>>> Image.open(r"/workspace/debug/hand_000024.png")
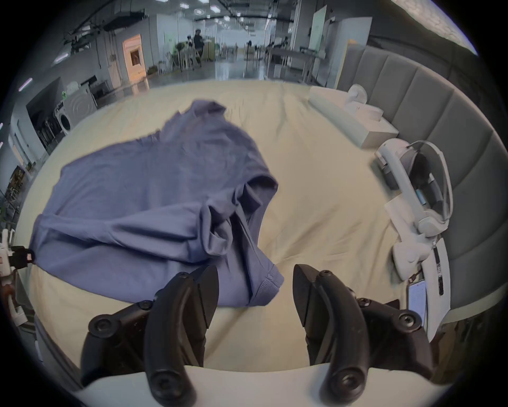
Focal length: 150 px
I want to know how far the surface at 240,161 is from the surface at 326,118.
I'd say 13.6 inches.
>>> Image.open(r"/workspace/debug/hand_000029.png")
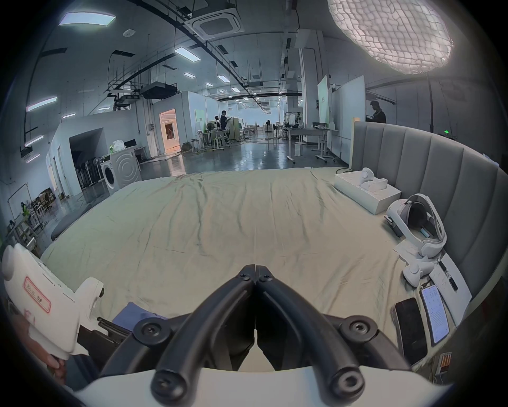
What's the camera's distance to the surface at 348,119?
It's 95.8 inches away.
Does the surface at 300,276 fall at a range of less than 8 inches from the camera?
No.
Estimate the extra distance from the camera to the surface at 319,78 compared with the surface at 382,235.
That's about 148.1 inches.
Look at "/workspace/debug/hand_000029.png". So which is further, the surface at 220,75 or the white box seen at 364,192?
The surface at 220,75 sits farther back.
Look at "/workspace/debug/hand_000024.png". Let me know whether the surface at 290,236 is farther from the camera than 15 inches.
No.
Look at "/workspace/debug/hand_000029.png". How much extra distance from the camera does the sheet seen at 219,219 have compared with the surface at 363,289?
Roughly 11.3 inches farther from the camera.
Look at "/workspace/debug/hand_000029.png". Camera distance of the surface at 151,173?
144.2 inches, roughly.
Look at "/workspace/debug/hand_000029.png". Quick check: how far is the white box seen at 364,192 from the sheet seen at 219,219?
Roughly 22.8 inches.
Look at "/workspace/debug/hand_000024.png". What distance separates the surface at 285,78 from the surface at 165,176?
Roughly 151.2 inches.
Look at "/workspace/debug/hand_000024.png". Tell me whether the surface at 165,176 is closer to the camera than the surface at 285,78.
Yes.
